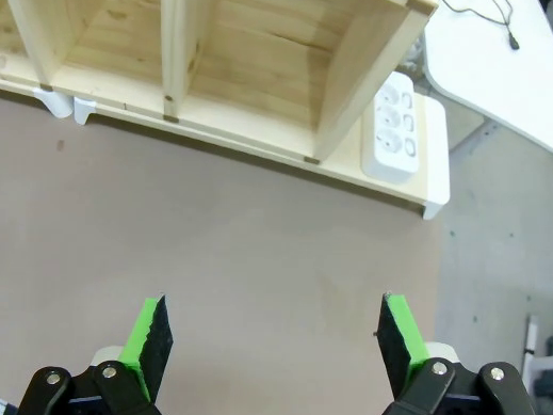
Where in the image do you see a wooden shelf, and how far from the camera (in cm)? [244, 31], 53.4 centimeters
Pick the farther one: the spot at pixel [318, 352] or the spot at pixel [538, 364]. The spot at pixel [538, 364] is more distant.
How much more distant from the viewpoint is the spot at pixel [442, 32] than the white power strip seen at [394, 127]? 28.4 centimeters, approximately.
Out of the spot at pixel [164, 264] and the spot at pixel [508, 118], which one is the farther away? The farther one is the spot at pixel [508, 118].
